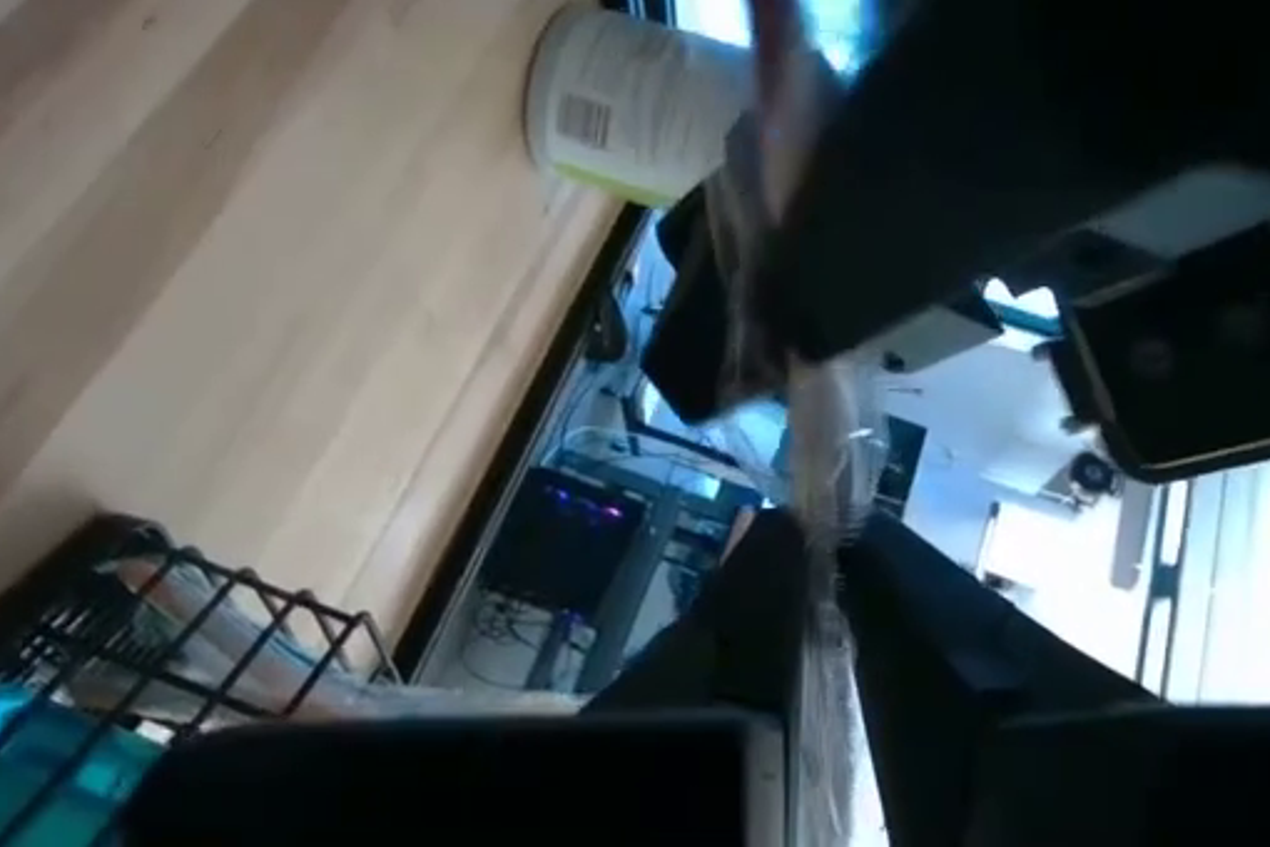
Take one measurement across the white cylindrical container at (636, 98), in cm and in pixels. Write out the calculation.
Physical size ≈ 9.6 cm
Edge pixels: (610, 191), (658, 26)
Apparent size = √((658 − 610)² + (191 − 26)²) = 172 px
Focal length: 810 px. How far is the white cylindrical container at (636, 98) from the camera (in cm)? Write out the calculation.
Distance = focal length × physical size ÷ apparent size = 810 × 9.6 ÷ 172 = 45.2 cm
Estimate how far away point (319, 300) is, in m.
0.34
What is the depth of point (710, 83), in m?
0.44
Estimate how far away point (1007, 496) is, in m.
3.85
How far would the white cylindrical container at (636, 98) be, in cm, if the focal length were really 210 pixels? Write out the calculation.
Distance = focal length × physical size ÷ apparent size = 210 × 9.6 ÷ 172 = 11.7 cm
